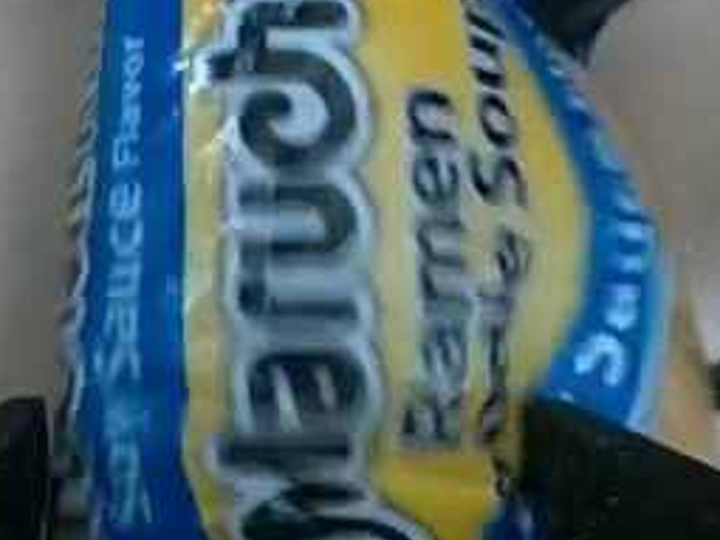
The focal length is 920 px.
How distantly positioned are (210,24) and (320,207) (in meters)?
0.026

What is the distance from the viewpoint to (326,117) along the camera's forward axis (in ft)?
0.342

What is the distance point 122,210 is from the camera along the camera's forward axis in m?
0.098

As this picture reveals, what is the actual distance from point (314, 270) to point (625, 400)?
0.046 meters

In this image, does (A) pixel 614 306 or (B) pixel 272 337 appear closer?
(B) pixel 272 337

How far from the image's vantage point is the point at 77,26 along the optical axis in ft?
0.449

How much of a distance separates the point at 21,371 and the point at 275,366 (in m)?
0.048

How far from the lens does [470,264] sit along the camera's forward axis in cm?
10.8

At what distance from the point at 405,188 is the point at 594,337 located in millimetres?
32

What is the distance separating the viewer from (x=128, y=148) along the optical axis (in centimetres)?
10.0

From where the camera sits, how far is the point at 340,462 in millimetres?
96

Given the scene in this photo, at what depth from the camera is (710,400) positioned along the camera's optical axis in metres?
0.157

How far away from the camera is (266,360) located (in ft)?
0.313

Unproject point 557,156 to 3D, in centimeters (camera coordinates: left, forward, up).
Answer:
(-2.4, 12.2, 1.4)

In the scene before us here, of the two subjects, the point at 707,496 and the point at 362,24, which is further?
the point at 362,24

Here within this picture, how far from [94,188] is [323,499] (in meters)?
0.042

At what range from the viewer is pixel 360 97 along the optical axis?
10.7 centimetres

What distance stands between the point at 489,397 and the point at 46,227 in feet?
0.220

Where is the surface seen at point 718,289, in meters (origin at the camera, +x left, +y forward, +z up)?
(-0.077, 0.216, -0.004)

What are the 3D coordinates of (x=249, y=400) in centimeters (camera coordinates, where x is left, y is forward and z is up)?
(1.2, 9.4, -1.3)
